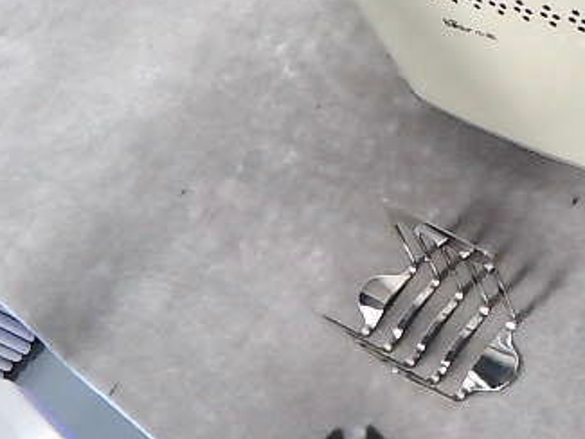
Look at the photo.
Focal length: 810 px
The camera is separated from point x=432, y=171 by 509 mm.
The depth of point x=499, y=45 is 378 mm.
Of point x=164, y=56 and point x=263, y=225, the one in front from the camera's view is point x=263, y=225.
Point x=78, y=319 and point x=326, y=339 differ in depth, and the closer of them is point x=326, y=339.
Point x=326, y=339 and point x=263, y=225 sit about 109 mm from each other.
Point x=414, y=2 appears at a camera distance of 400 mm.
